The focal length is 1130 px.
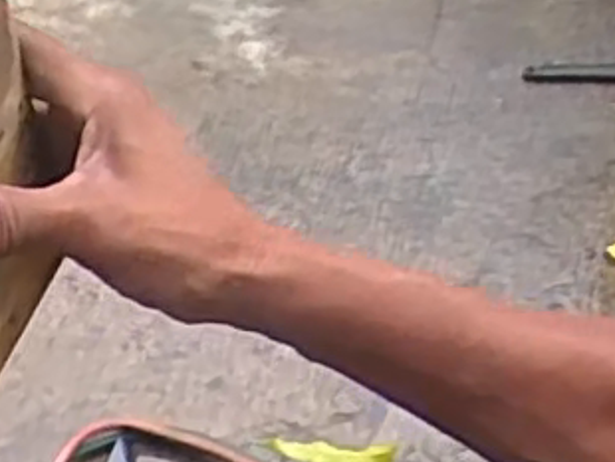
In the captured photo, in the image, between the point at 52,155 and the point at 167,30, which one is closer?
the point at 52,155

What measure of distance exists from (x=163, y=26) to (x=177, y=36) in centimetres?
3.3

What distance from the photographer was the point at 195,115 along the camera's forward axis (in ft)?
4.82

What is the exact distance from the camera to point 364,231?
1.26 m

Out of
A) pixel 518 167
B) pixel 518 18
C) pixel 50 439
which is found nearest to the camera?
pixel 50 439

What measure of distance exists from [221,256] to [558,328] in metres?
0.14

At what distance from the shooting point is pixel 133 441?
113.9cm

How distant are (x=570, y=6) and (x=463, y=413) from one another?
1.13 metres

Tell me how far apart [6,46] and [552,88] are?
1052 millimetres

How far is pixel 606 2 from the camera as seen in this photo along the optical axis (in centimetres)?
145.6

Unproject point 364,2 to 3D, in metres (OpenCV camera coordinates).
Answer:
(0.078, -0.317, 1.559)

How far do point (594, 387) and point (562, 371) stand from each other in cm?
1.4

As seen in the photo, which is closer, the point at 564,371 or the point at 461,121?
the point at 564,371

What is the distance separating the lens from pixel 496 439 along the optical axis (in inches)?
17.87

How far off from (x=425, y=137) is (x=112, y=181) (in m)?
0.98

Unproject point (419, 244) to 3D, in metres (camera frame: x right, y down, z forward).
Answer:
(0.122, 0.015, 1.227)

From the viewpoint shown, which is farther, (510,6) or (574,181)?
(510,6)

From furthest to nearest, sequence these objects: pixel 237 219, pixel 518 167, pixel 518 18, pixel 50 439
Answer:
pixel 518 18
pixel 518 167
pixel 50 439
pixel 237 219

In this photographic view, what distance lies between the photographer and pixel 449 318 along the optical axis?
0.44 meters

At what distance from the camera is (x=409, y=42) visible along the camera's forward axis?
1482mm

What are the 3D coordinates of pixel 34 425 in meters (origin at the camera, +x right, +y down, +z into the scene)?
(-0.272, 0.194, 1.161)

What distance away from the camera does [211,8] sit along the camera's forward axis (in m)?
1.64

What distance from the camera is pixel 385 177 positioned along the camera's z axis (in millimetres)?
1316
